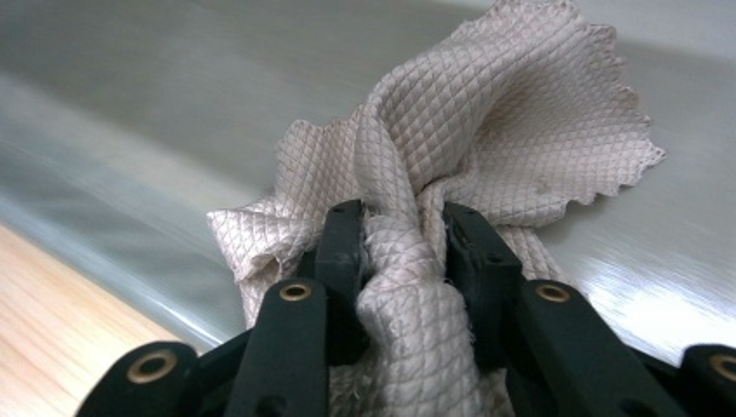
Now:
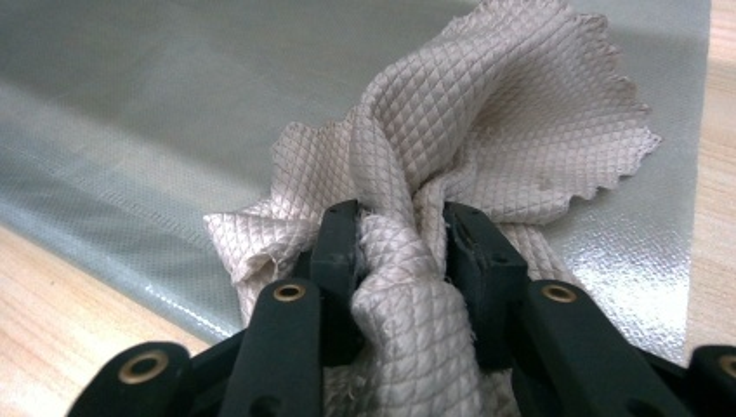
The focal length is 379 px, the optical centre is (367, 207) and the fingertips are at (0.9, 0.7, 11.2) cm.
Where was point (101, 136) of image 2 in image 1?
[123, 142]
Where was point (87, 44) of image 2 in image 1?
[109, 45]
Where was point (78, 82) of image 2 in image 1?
[100, 85]
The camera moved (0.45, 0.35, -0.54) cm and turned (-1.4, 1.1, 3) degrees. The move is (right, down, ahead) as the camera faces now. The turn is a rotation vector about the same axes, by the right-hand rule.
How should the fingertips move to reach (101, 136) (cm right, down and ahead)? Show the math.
Match in image 1: (123, 142)
Lens distortion: small
Corrected for the turn = (123, 142) rotated by (1.4, -1.1, -3) degrees = (108, 145)
Disparity in y = 145 − 136 = 9 px, too small to triangulate
Estimated depth ≈ 16.0 cm
Right of the camera ≈ -11.4 cm
Down from the camera ≈ -3.1 cm
From the fingertips = (right, down, depth) − fingertips = (-11.4, -3.1, 16.0) − (0.9, 0.7, 11.2) = (-12.3, -3.8, 4.8) cm
Is that point where the fingertips would close? no
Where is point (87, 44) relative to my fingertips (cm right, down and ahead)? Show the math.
Match in image 1: (109, 45)
Lens distortion: small
Corrected for the turn = (109, 45) rotated by (1.4, -1.1, -3) degrees = (87, 46)
Disparity in y = 46 − 44 = 2 px, too small to triangulate
Estimated depth ≈ 20.0 cm
Right of the camera ≈ -14.9 cm
Down from the camera ≈ -8.7 cm
From the fingertips = (right, down, depth) − fingertips = (-14.9, -8.7, 20.0) − (0.9, 0.7, 11.2) = (-15.8, -9.4, 8.8) cm
Is that point where the fingertips would close? no
